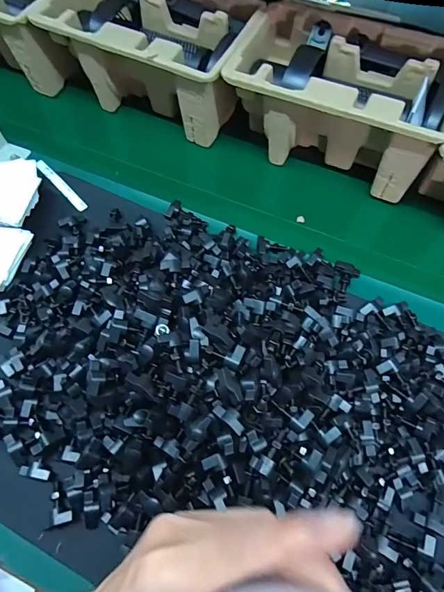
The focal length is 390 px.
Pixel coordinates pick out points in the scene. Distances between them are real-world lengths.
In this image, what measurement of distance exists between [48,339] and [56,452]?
9.1 cm

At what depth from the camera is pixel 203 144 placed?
47.8 centimetres

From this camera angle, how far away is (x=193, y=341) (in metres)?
0.30

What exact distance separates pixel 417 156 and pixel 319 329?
0.647ft

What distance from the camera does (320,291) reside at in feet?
1.23

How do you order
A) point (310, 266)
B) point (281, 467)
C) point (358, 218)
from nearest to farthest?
point (281, 467)
point (310, 266)
point (358, 218)

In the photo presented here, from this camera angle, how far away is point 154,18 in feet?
1.47

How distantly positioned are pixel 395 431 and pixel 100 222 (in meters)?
0.35

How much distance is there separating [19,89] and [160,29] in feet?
0.73

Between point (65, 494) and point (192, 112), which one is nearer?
point (65, 494)

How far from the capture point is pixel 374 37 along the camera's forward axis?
1.343 ft

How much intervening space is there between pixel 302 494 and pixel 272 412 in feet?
0.19

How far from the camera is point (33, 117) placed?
54.2 cm

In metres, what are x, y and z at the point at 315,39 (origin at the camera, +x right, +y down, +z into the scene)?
(0.101, -0.278, 0.413)

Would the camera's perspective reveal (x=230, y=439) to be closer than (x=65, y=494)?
Yes

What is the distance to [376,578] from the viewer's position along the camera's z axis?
28.4cm

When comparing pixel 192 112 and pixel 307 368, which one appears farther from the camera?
pixel 192 112

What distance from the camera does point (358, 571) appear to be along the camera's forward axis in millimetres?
285

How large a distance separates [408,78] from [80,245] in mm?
376

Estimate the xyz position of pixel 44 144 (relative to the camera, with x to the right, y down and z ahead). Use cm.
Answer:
(-25.3, -21.6, 55.8)

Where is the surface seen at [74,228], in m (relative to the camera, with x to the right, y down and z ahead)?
(-0.153, -0.070, 0.406)

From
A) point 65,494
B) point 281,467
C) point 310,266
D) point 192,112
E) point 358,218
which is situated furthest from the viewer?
point 358,218

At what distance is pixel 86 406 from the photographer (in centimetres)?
32.1
